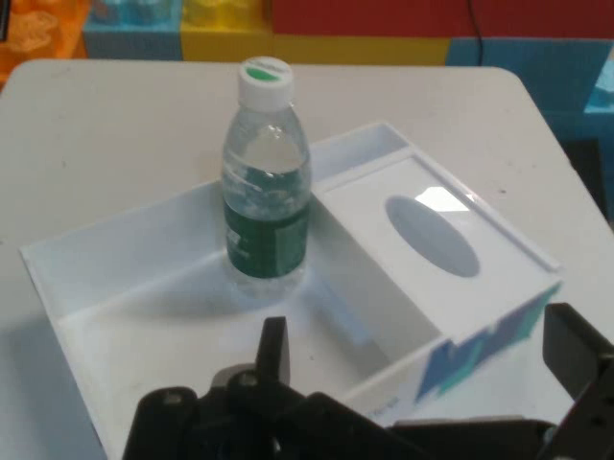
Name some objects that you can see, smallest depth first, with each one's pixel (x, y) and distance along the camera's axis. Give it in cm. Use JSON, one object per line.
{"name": "clear plastic water bottle", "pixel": [267, 170], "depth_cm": 36.0}
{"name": "white plastic storage box", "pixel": [412, 282], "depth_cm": 37.8}
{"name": "colorful plastic building block", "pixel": [37, 29], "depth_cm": 83.6}
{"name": "colorful plastic building block", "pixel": [113, 29], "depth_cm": 91.9}
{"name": "colorful plastic building block", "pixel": [210, 30], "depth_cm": 93.7}
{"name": "colorful plastic building block", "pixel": [293, 49], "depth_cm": 96.9}
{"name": "colorful plastic building block", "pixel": [559, 75], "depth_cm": 106.6}

